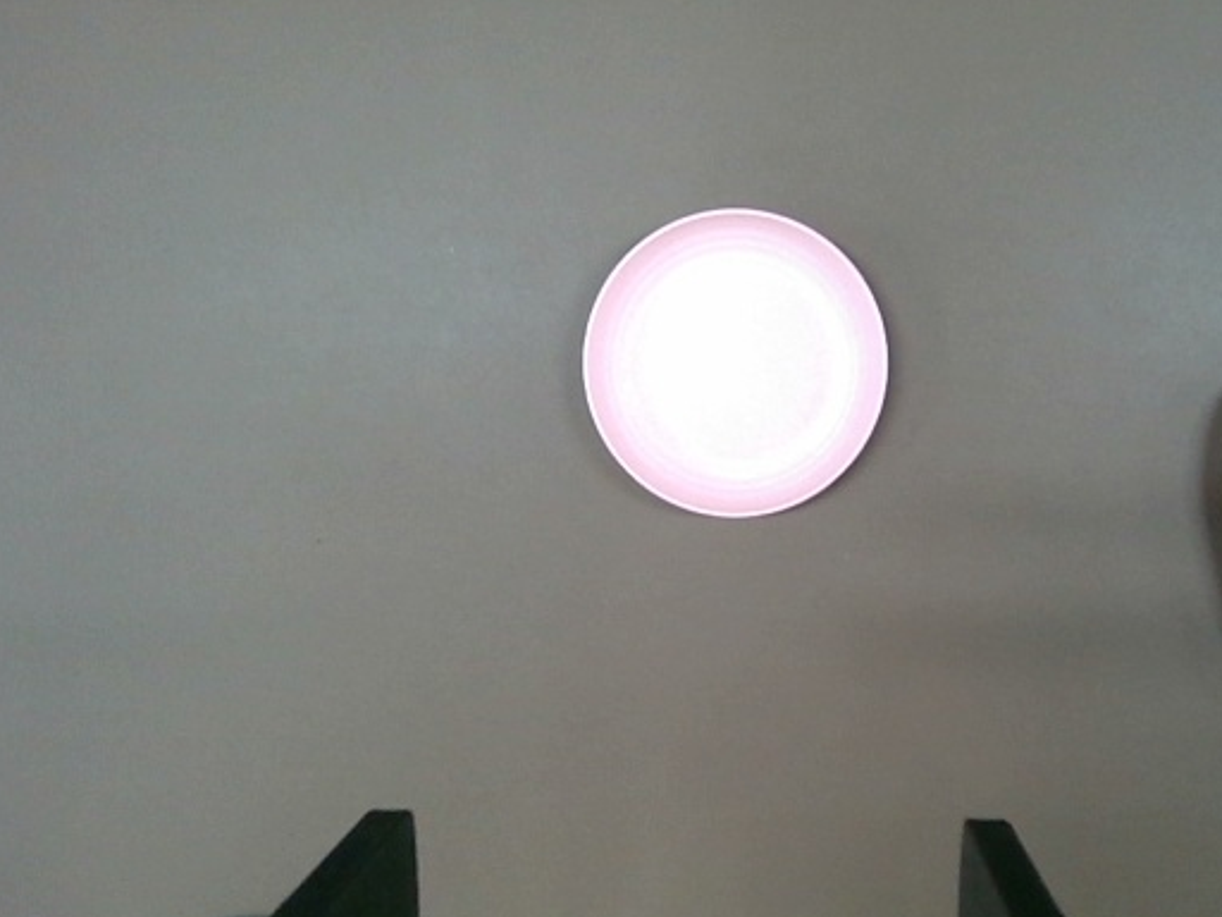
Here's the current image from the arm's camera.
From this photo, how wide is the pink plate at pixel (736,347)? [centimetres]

~19.8 cm

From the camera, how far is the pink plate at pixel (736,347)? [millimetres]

~619 mm

